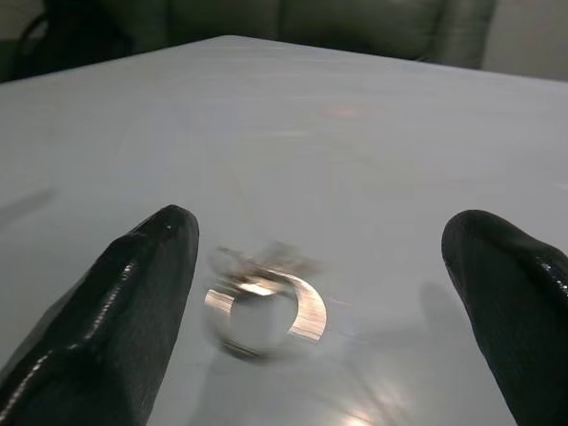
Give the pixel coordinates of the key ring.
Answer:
[263, 311]

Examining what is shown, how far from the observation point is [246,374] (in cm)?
13.2

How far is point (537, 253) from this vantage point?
0.071 m

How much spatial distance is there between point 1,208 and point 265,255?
5.85 inches

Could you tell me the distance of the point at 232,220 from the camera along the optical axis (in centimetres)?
21.1

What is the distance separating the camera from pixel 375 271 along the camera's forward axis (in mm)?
178

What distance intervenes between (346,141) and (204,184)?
13.7 centimetres

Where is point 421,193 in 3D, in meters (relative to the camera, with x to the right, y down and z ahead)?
(0.089, -0.013, 0.248)

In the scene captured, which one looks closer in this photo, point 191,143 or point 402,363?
point 402,363

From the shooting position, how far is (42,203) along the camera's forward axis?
0.716 ft

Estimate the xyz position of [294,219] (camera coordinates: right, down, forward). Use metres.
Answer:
(0.005, 0.003, 0.215)

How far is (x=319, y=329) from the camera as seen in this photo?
149 mm

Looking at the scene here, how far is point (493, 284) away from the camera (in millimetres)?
80

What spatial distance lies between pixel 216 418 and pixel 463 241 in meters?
0.088

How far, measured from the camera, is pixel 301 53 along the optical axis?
2.252 ft

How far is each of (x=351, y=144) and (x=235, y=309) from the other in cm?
20.6

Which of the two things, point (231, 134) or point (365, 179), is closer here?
point (365, 179)
